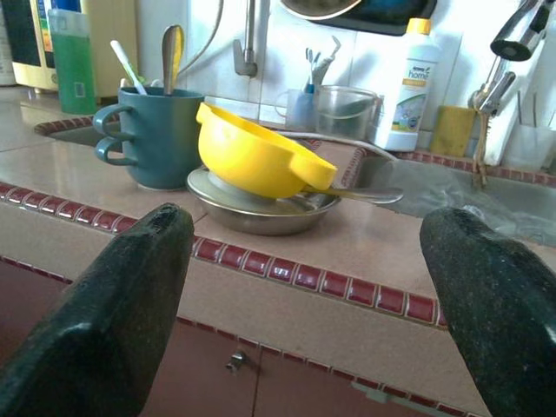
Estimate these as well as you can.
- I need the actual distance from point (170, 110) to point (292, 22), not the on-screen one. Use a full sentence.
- A straight line from point (170, 110) to point (292, 22) would be 51.7 cm long.
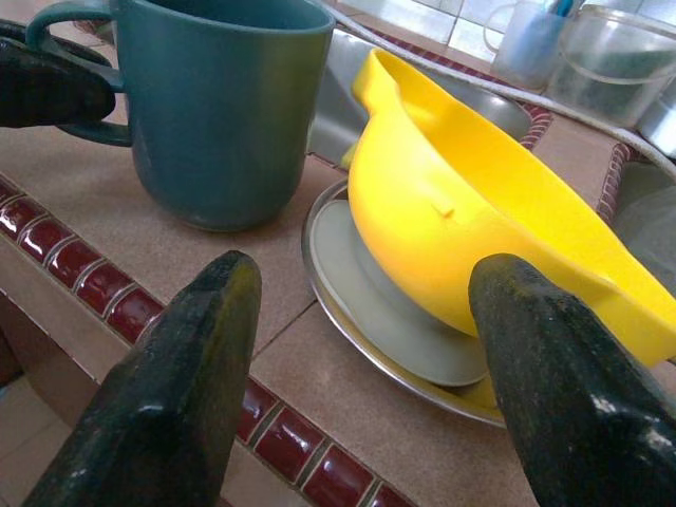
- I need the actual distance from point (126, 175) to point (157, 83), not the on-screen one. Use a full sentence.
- A straight line from point (126, 175) to point (157, 83) would be 9.9 cm long.
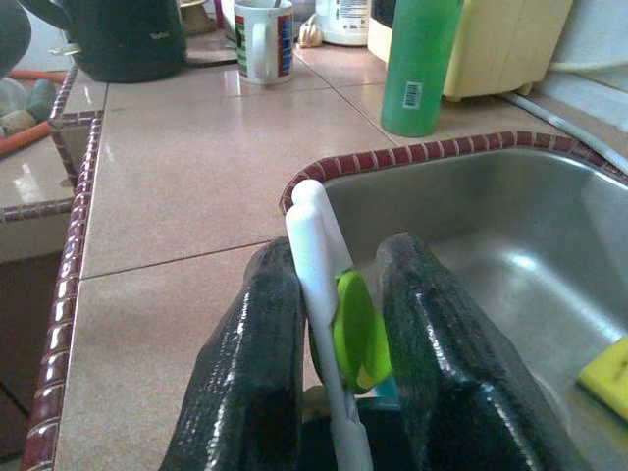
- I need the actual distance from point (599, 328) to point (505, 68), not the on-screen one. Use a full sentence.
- A straight line from point (599, 328) to point (505, 68) would be 30.1 cm long.
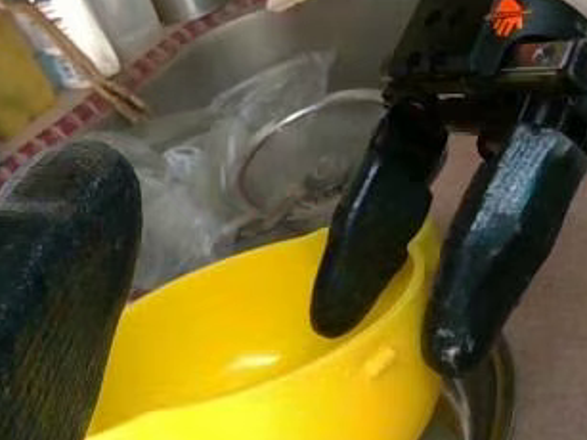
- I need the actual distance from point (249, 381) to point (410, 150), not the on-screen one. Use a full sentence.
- A straight line from point (249, 381) to point (410, 150) would be 9.4 cm long.
